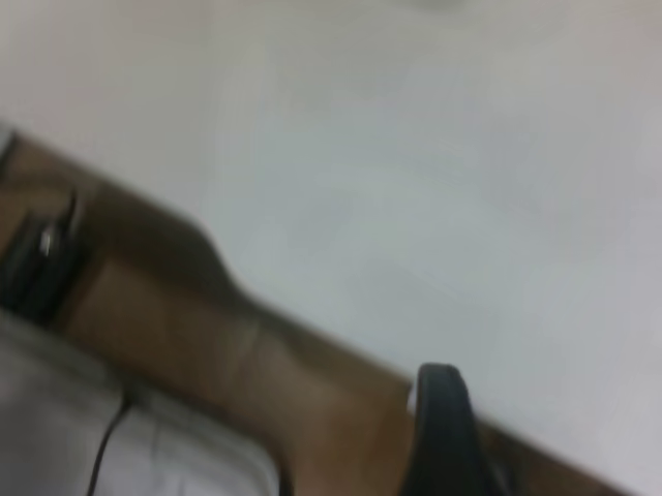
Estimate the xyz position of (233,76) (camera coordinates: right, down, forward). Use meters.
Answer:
(-0.061, -0.117, 0.419)

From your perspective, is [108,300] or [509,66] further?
[108,300]

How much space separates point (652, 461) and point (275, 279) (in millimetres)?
254

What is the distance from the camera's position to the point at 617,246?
0.41 metres

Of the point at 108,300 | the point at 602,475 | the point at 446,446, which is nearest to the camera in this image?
the point at 446,446

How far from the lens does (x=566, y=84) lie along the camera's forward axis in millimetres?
423

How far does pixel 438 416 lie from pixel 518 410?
30.8 centimetres

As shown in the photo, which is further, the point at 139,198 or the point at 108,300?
the point at 108,300

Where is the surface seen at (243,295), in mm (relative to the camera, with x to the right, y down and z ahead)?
(-52, 27, 400)

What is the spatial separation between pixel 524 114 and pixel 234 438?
0.48m

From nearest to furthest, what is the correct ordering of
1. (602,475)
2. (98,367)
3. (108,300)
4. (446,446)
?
1. (446,446)
2. (602,475)
3. (98,367)
4. (108,300)

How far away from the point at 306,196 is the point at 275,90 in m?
0.07

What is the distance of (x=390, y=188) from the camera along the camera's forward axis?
409mm

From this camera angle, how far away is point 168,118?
414mm

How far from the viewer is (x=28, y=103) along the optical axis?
1.358 feet

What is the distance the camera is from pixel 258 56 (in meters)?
0.42

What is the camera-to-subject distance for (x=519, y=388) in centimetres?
38.9

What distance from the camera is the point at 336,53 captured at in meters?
0.42

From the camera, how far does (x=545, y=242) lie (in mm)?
406

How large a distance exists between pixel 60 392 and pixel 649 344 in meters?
0.55

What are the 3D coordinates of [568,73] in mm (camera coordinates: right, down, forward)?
(162, -120, 424)

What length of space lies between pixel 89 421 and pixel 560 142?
51.5cm

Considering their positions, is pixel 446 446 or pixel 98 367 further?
pixel 98 367
